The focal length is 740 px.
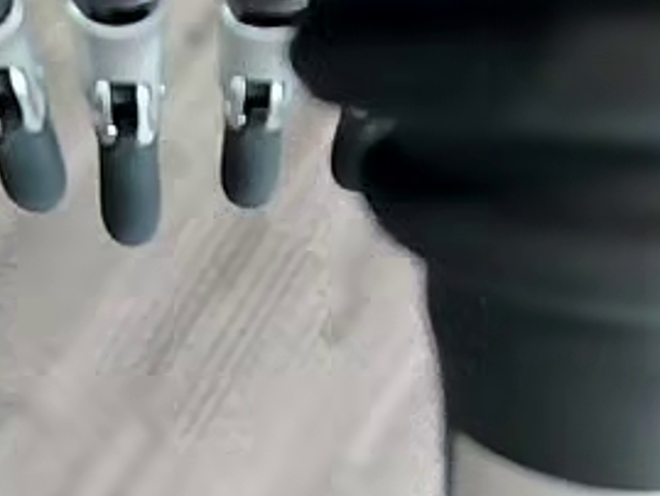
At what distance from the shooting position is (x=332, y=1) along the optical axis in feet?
0.218

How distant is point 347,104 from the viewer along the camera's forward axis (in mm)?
70

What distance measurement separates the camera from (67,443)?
54.1 cm

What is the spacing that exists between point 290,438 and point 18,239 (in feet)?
0.933

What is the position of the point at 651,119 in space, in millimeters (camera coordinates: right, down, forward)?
(21, -8, 58)

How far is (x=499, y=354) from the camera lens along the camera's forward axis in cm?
6.7

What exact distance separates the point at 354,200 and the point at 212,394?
227 millimetres

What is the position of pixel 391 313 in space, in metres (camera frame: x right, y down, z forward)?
(0.055, 0.062, 0.716)

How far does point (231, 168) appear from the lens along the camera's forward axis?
0.182 meters

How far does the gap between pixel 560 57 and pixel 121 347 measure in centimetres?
55.6

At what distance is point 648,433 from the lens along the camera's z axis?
2.52 inches

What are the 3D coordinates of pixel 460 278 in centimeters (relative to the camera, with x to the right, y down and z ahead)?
(1.1, 0.3, 6.8)

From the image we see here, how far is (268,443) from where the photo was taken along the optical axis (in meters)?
0.629

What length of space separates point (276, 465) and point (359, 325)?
151mm

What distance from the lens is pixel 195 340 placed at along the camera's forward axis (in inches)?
23.98

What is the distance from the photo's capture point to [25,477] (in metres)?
0.521

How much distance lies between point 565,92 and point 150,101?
12.3 cm
